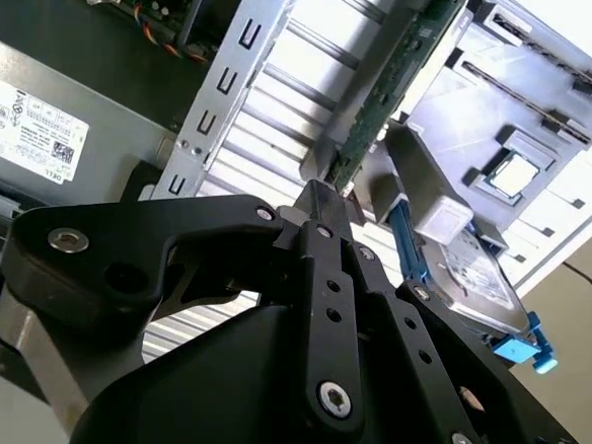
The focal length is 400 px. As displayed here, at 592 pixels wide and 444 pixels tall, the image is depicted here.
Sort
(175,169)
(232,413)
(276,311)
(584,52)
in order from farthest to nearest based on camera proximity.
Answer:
(584,52), (175,169), (276,311), (232,413)

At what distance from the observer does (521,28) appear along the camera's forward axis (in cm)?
28.5

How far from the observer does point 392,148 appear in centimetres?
35.7

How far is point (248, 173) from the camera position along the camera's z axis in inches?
15.19

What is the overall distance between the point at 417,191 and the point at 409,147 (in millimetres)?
68

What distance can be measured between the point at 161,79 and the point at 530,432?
10.69 inches

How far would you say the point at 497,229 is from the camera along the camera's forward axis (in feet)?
1.30

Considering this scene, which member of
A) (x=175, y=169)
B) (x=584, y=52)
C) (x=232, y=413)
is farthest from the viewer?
(x=584, y=52)

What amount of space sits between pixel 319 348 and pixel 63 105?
192 millimetres

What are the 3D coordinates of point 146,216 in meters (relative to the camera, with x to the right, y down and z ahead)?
(-0.032, -0.001, 0.087)

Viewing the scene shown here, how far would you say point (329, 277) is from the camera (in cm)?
9.4

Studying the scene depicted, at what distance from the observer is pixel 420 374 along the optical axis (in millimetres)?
75

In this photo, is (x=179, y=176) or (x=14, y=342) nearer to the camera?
(x=14, y=342)

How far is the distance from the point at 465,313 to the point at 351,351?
0.743ft

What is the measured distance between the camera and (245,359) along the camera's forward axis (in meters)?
0.07

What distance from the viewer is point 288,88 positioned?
13.45 inches

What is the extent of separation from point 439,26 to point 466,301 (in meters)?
0.18

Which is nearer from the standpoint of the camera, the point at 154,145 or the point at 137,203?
the point at 137,203

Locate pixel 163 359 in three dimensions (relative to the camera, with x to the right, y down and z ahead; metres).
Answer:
(-0.021, 0.022, 0.064)

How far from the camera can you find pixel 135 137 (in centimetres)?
20.5

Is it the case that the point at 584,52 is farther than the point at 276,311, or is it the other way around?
the point at 584,52

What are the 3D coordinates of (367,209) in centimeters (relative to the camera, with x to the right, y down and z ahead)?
(7.1, -1.3, 39.6)

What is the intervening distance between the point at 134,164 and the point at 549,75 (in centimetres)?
32.7
